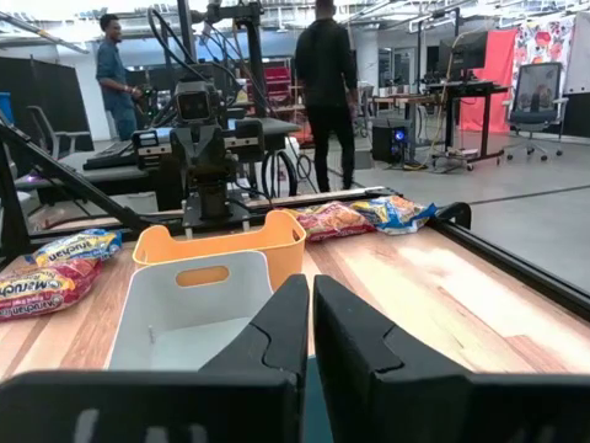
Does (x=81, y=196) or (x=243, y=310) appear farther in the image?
(x=81, y=196)

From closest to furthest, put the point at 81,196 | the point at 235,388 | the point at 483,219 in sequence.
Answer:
the point at 235,388 → the point at 81,196 → the point at 483,219

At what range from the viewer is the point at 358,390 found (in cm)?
6.6

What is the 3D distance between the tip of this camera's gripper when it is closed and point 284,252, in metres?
0.38

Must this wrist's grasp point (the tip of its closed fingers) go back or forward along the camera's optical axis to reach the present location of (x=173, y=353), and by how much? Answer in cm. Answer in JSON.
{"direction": "forward", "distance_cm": 30.4}

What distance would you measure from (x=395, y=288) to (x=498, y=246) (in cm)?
19.4

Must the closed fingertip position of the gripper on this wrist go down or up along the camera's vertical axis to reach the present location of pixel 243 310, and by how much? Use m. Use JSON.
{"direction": "down", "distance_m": 0.088}

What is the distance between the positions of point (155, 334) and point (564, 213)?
3.90 meters

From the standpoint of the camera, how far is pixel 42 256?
22.54 inches

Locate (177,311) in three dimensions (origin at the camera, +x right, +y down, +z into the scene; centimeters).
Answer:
(-13.8, 10.6, 45.4)

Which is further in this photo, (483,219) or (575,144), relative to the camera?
(575,144)

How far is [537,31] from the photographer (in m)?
4.88

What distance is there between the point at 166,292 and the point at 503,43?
5559 mm

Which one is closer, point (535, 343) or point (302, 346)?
point (302, 346)

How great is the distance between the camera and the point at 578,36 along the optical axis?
486.1 centimetres

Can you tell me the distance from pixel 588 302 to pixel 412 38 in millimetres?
5178

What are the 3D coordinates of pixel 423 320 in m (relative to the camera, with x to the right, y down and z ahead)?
(0.143, 0.112, 0.455)

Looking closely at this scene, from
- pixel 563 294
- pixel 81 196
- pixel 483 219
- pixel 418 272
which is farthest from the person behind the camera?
pixel 483 219

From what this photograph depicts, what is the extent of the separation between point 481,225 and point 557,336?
3.15 m

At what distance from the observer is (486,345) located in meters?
0.41

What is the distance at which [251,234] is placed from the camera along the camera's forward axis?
1.931 feet

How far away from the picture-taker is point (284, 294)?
9.0cm

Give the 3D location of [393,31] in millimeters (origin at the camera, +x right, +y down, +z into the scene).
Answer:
(1203, -2333, 4949)

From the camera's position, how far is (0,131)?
0.63m

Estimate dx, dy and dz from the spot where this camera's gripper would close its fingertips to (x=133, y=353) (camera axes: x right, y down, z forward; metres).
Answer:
(-0.159, 0.107, 0.259)

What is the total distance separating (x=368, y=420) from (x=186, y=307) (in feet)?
1.39

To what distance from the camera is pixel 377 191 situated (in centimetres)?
94.3
